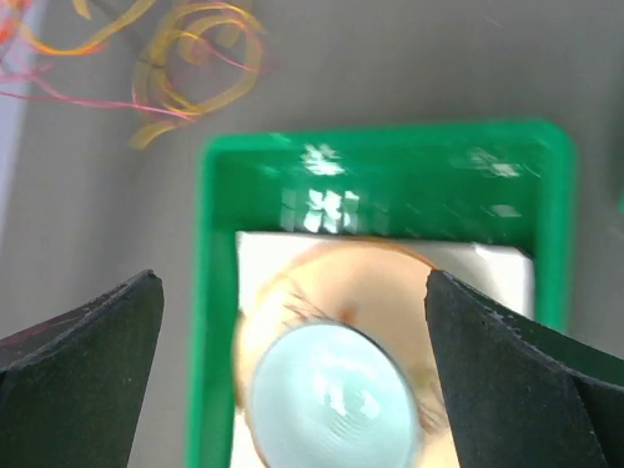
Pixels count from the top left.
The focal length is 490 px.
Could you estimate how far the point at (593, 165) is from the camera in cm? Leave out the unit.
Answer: 29.7
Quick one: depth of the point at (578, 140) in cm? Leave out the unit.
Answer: 30.1
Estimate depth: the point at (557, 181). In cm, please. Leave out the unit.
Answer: 25.2
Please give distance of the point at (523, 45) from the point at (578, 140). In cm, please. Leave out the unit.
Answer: 7.2
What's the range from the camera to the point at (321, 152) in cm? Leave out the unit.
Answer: 33.4
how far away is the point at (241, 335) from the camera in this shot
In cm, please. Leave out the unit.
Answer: 37.7
